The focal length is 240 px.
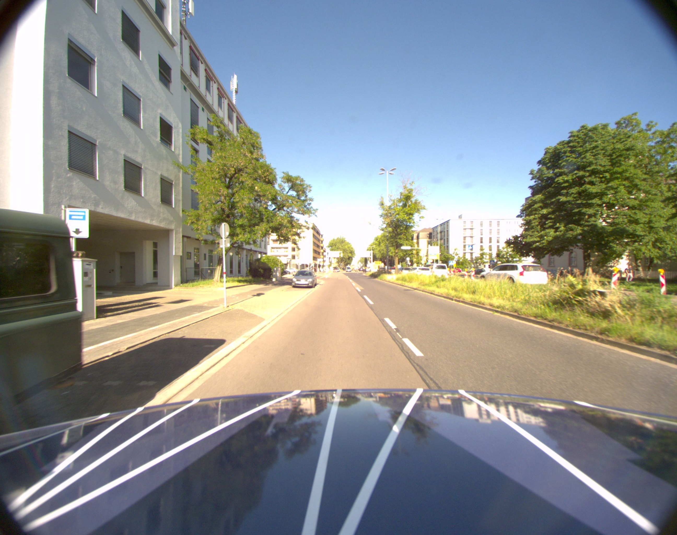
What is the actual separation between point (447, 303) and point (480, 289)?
1.43 m

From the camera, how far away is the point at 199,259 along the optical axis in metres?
20.5

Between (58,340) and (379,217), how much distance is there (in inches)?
1109

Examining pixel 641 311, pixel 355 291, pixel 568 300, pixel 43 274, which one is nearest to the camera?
pixel 43 274

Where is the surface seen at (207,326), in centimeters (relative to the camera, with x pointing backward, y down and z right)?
(-684, 162, -381)

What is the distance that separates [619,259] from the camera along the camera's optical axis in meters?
27.0

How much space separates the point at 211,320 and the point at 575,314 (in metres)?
9.71

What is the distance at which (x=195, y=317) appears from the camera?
782 cm

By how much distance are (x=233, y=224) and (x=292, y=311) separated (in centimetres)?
928

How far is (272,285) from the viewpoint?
21.6 meters

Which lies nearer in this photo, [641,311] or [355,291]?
[641,311]

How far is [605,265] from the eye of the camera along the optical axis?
109ft

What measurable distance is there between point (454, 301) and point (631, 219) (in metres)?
25.7

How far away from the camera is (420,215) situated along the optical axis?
83.6 ft

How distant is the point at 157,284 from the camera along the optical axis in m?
40.0

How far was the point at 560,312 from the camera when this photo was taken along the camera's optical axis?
5.96 meters

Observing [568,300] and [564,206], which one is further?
[564,206]

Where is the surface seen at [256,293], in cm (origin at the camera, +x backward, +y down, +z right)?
(-1475, 145, -516)

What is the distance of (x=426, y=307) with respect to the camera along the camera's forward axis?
31.4 ft

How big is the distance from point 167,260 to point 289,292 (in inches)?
324

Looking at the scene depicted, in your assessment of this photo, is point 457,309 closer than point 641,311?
No

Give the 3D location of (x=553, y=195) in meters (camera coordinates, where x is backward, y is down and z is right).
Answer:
(-26.54, -8.35, 23.88)

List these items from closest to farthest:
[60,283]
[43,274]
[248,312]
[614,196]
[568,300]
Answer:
[43,274], [60,283], [568,300], [248,312], [614,196]
